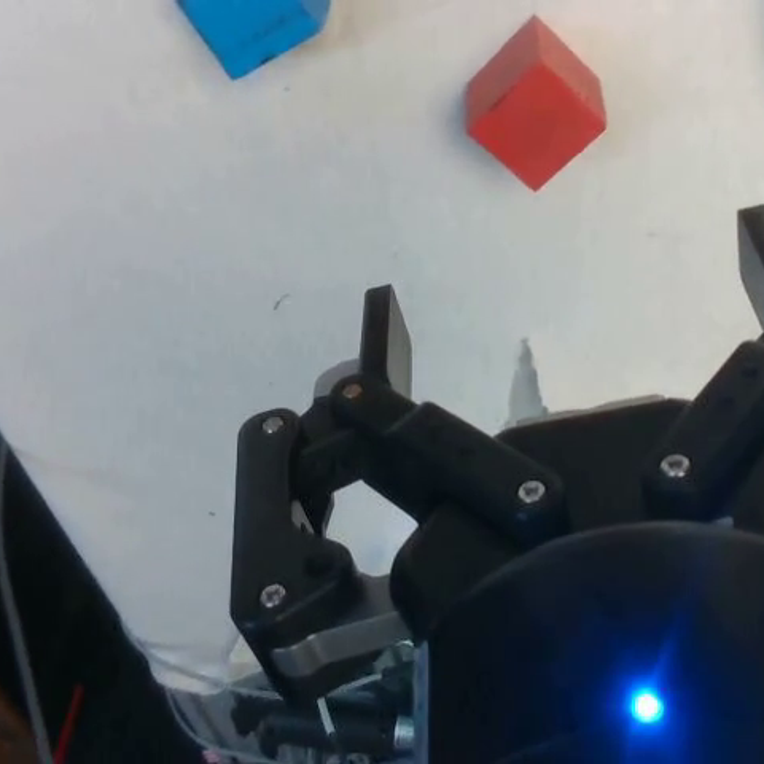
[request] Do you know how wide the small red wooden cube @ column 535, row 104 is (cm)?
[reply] 6.6 cm
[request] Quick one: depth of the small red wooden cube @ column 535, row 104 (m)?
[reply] 0.452 m
